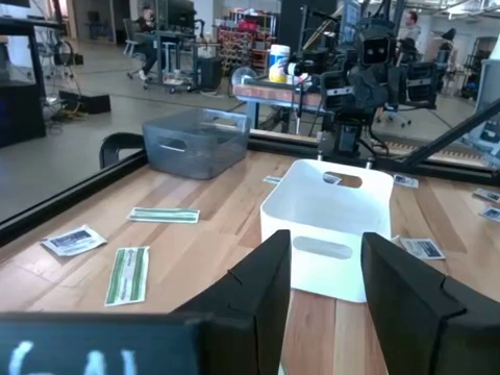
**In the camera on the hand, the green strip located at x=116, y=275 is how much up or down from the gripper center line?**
down by 14.3 cm

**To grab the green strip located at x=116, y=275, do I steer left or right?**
left

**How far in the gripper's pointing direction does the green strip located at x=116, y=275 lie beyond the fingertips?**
19.7 cm

